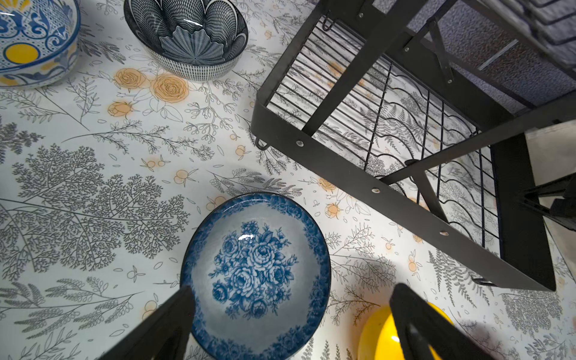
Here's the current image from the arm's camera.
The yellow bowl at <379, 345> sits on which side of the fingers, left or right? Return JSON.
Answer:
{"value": "right"}
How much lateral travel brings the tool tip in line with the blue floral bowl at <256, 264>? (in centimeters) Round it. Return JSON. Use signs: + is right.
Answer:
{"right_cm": -3}
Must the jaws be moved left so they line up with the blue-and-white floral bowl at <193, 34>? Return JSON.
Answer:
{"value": true}
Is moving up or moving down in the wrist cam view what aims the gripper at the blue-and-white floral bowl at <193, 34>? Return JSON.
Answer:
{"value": "up"}
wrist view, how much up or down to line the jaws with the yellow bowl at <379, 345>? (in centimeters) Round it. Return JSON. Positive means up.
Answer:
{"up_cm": -11}
